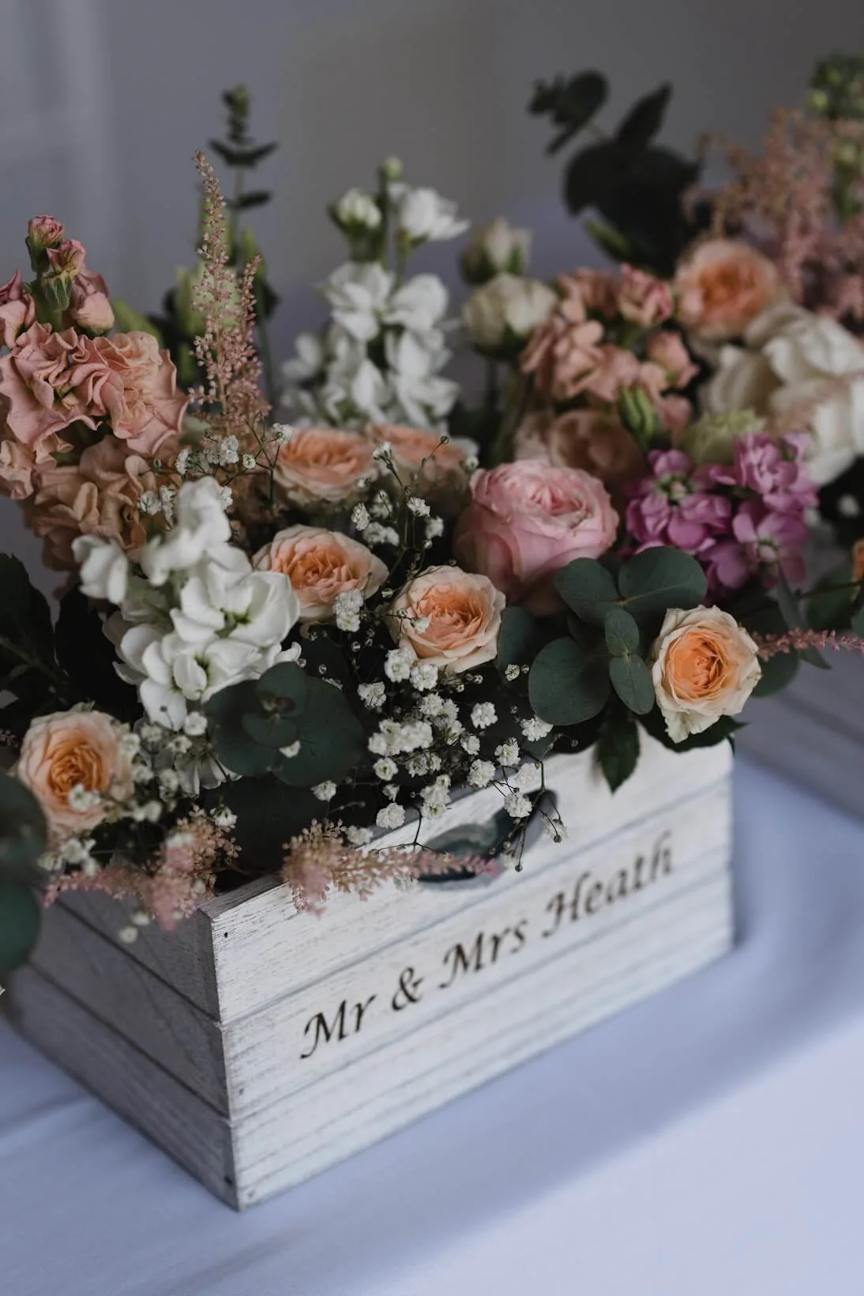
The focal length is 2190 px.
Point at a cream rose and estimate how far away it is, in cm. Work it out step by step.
Position in the image: (702, 669)
Endpoints: (681, 741), (715, 608)
Size in pixels = √((715 - 681)² + (741 - 608)²) = 137 px
True size ≈ 5.9 cm
Depth = focal length × true size / size in pixels = 2190 × 5.9 / 137 = 94.3 cm
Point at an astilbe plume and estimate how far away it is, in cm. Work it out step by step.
Position in the image: (226, 328)
Endpoints: (200, 152), (244, 447)
Size in pixels = √((244 - 200)² + (447 - 152)²) = 298 px
True size ≈ 13.1 cm
Depth = focal length × true size / size in pixels = 2190 × 13.1 / 298 = 96.3 cm
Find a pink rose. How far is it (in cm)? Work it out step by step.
Position in the image: (532, 528)
Endpoints: (457, 559), (608, 495)
Size in pixels = √((608 - 457)² + (559 - 495)²) = 164 px
True size ≈ 7.4 cm
Depth = focal length × true size / size in pixels = 2190 × 7.4 / 164 = 98.8 cm
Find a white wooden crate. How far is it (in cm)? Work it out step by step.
Position in the image: (384, 979)
Endpoints: (83, 1077), (726, 864)
Size in pixels = √((726 - 83)² + (1077 - 864)²) = 677 px
True size ≈ 31.6 cm
Depth = focal length × true size / size in pixels = 2190 × 31.6 / 677 = 102.2 cm
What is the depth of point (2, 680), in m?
0.955
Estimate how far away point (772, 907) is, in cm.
116.8
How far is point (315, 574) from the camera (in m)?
0.951
